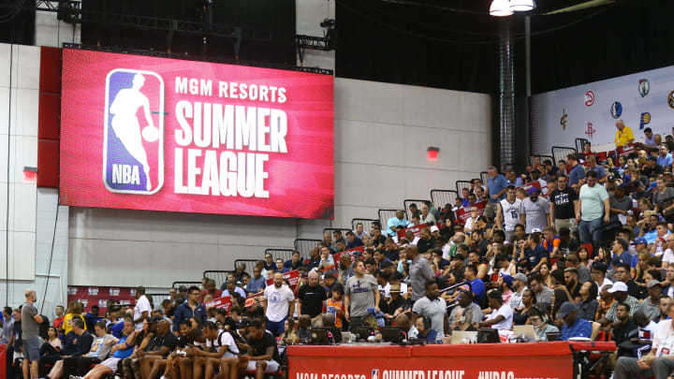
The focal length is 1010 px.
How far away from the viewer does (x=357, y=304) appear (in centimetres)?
1454

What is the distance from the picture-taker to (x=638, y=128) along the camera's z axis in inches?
947

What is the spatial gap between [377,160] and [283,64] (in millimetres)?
3578

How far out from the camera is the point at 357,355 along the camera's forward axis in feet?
37.5

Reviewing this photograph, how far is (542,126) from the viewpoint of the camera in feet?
88.9

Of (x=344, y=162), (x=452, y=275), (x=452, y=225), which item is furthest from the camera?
(x=344, y=162)

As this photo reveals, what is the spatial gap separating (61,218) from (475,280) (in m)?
11.7

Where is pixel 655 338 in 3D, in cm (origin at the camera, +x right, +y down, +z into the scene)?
(332, 155, 1048)

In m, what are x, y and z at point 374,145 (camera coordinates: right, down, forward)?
(1.00, -1.16, 26.59)

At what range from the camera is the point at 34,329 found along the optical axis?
16750 millimetres

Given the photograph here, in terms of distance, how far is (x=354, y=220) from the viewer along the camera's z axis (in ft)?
83.4

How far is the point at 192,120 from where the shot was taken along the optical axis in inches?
958

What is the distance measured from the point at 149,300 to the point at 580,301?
32.1 feet

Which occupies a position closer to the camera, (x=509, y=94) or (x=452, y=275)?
(x=452, y=275)

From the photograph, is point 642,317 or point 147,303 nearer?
point 642,317

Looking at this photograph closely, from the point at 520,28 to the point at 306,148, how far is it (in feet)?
22.0

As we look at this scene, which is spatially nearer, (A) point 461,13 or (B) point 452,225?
(B) point 452,225

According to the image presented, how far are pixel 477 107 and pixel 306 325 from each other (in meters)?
15.6

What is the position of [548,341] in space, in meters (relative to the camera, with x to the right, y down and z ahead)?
(2.12, 1.52, 10.09)

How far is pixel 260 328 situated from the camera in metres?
13.3

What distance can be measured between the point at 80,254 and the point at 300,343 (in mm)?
12311

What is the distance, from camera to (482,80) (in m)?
28.5

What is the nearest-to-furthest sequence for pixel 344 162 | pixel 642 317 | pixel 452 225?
pixel 642 317 → pixel 452 225 → pixel 344 162
